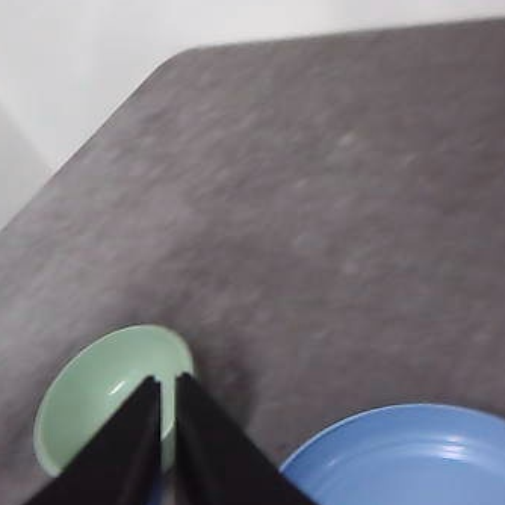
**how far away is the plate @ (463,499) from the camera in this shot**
about 391 mm

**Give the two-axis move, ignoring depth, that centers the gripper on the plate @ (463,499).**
right: 170 mm / down: 211 mm

